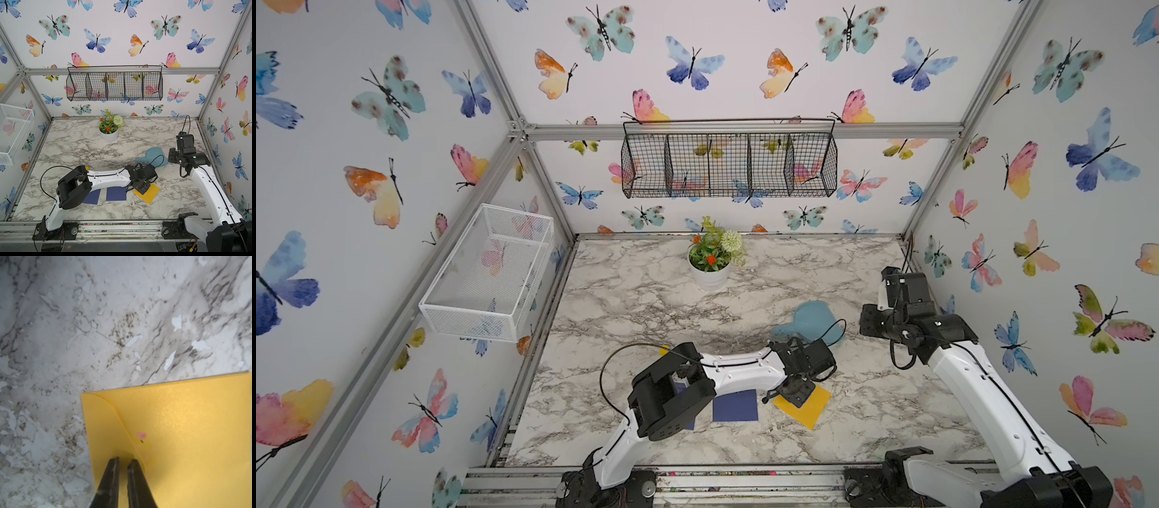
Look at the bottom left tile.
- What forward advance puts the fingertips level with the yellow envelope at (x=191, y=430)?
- 0.3in
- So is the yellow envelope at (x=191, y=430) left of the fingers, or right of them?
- right
